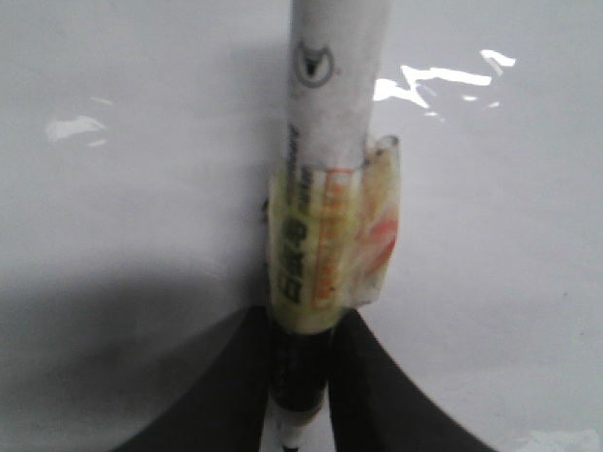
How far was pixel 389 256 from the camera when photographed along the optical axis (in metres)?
0.109

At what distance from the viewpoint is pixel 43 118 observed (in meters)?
0.109

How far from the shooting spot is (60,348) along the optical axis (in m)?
0.129

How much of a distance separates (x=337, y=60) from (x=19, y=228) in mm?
92

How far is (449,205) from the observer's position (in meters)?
0.115

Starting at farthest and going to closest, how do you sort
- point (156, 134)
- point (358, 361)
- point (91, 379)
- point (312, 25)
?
point (91, 379) > point (156, 134) > point (358, 361) > point (312, 25)

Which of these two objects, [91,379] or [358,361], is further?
[91,379]

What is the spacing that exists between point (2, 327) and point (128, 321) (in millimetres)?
33

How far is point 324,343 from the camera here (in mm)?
101

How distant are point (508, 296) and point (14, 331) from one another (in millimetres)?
129

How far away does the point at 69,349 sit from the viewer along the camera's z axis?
12.9cm

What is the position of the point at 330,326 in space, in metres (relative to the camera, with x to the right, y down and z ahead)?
(0.006, 0.021, 0.100)

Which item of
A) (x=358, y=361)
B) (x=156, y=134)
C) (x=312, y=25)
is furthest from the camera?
(x=156, y=134)

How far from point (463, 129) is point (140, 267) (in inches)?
3.36

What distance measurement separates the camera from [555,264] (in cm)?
12.1

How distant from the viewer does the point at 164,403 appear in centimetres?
13.3

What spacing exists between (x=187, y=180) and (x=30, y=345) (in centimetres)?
6.3

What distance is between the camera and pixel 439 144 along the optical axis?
4.35 inches

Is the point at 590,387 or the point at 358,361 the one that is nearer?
the point at 358,361

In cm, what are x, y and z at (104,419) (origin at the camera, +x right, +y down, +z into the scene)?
(-5.5, 5.4, 13.7)

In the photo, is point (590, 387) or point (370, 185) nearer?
point (370, 185)

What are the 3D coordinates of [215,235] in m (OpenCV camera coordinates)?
(-0.021, 0.002, 0.119)

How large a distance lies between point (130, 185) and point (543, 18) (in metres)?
0.100
